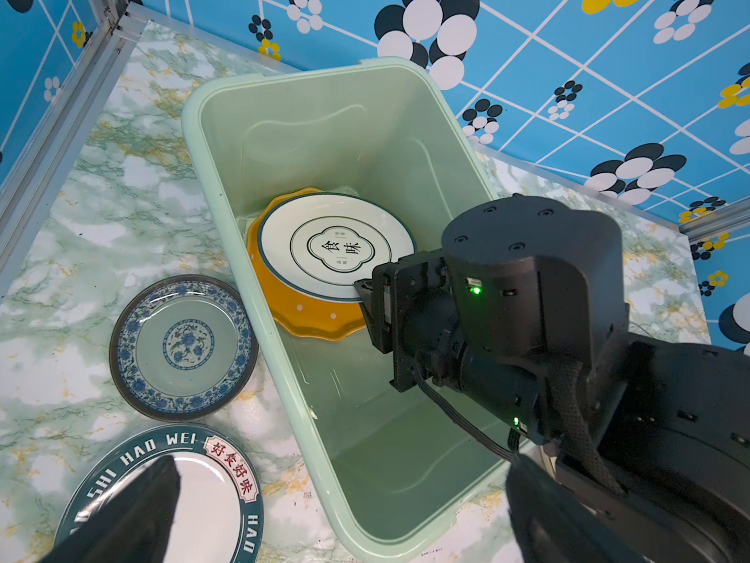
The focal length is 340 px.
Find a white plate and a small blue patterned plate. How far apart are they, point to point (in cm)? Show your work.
White plate: pixel (328, 236), depth: about 35.6 cm
Small blue patterned plate: pixel (181, 343), depth: about 39.0 cm
Offset across the image: about 20.4 cm
Depth offset = 39.0 - 35.6 = 3.4 cm
Straight-line distance = sqrt(offset across the image^2 + depth offset^2) = sqrt(20.4^2 + 3.4^2) = 20.7 cm
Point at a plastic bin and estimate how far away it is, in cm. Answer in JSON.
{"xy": [355, 130], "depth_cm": 39.8}
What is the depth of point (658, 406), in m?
0.137
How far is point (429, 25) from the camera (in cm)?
49.1
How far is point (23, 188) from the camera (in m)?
0.407
